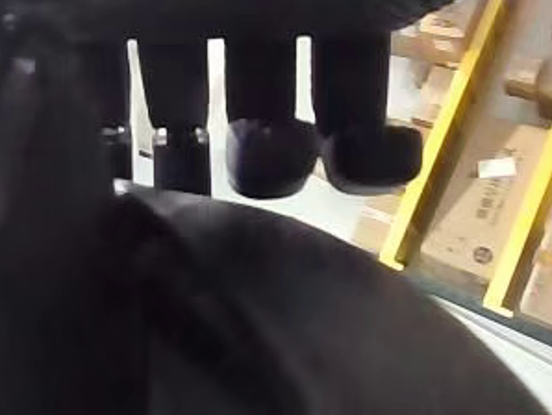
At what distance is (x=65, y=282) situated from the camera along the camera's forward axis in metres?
0.062

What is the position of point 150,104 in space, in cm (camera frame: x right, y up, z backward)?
(-2.9, 2.4, -12.8)

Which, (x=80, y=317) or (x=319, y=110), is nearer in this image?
(x=80, y=317)

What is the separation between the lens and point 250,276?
77 mm

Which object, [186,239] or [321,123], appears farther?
[321,123]

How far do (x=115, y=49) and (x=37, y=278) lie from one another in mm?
54

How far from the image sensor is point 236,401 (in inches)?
2.78

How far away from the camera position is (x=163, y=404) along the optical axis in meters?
0.072

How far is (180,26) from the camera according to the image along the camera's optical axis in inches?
2.86

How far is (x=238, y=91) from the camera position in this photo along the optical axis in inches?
4.80

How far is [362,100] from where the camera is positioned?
0.409 ft

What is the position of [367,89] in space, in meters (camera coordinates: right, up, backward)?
(0.019, 0.025, -0.123)

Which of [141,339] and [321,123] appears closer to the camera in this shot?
[141,339]

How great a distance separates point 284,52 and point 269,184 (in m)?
0.030

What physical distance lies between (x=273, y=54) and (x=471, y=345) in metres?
0.062

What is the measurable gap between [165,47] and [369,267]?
0.060 metres

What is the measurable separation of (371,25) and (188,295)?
45 millimetres

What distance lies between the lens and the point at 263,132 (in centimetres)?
12.5

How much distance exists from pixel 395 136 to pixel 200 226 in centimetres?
6.6

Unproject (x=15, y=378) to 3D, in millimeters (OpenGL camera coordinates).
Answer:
(-29, -19, -59)

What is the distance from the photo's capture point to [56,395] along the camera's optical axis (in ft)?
0.205
